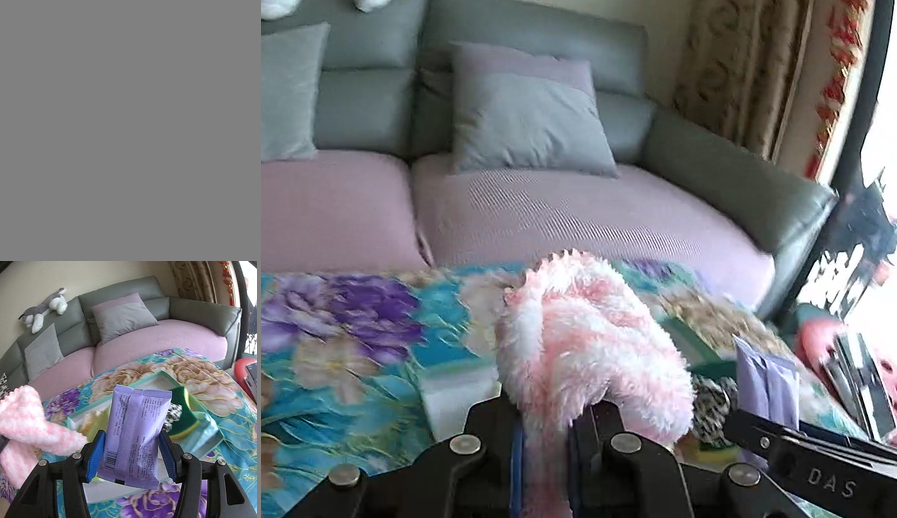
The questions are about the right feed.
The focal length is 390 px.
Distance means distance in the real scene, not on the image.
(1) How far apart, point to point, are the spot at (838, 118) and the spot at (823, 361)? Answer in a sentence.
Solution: It's about 95.1 cm.
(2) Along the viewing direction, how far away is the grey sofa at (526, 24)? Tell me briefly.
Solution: 100.1 cm, roughly.
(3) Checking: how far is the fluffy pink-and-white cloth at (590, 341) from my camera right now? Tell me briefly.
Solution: 10.7 cm.
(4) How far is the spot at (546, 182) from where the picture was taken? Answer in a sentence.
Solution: It's roughly 80.5 cm from the lens.
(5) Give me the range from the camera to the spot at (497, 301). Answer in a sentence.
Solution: It's roughly 43.6 cm from the lens.
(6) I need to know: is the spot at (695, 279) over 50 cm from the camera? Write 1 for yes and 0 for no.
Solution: 1
